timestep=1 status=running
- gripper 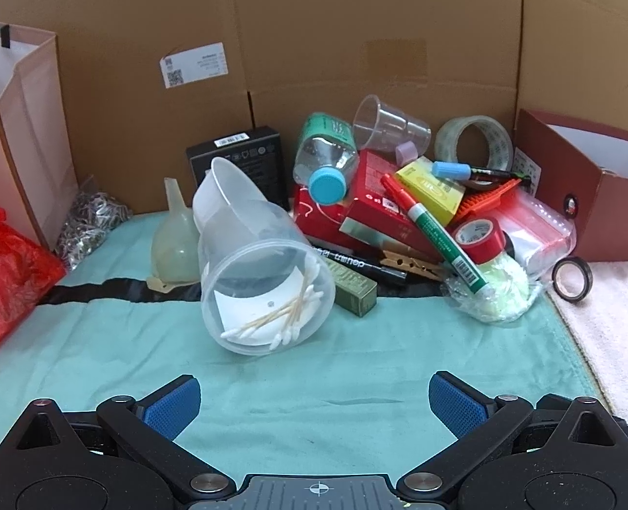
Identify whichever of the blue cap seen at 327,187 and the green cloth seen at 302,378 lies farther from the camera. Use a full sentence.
When the blue cap seen at 327,187 and the green cloth seen at 302,378 are compared by camera distance, the farther is the blue cap.
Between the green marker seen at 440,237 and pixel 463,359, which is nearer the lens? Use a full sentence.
Out of pixel 463,359 and the green marker seen at 440,237, closest to the camera is pixel 463,359.
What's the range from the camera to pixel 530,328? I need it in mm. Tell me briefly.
The distance between the lens and pixel 530,328 is 256 mm.
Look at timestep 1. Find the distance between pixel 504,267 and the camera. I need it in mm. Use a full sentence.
By my estimate, pixel 504,267 is 278 mm from the camera.
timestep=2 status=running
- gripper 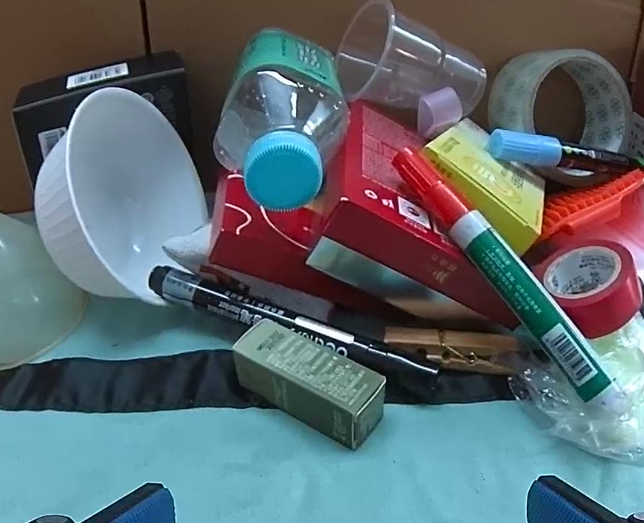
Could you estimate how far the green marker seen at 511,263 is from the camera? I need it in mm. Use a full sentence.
The camera sees the green marker seen at 511,263 at a depth of 215 mm.
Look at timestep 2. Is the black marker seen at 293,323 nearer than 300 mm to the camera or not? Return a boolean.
True
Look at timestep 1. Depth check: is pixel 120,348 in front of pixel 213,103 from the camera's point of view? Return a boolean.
True
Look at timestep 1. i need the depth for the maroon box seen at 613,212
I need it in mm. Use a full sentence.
The camera's distance to the maroon box seen at 613,212 comes out to 267 mm.
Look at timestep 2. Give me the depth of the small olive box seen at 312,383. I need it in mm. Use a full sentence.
The range from the camera to the small olive box seen at 312,383 is 207 mm.
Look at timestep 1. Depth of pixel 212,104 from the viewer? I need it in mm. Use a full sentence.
The estimated depth of pixel 212,104 from the camera is 401 mm.
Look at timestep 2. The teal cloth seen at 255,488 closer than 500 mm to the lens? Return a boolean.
True
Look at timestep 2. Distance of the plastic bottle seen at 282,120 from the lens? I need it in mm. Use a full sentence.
The range from the camera to the plastic bottle seen at 282,120 is 232 mm.
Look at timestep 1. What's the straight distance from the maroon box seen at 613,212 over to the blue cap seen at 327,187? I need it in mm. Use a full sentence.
The direct distance between the maroon box seen at 613,212 and the blue cap seen at 327,187 works out to 285 mm.
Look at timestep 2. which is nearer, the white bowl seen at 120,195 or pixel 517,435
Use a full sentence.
Checking the white bowl seen at 120,195 against pixel 517,435, the one with less depth is pixel 517,435.
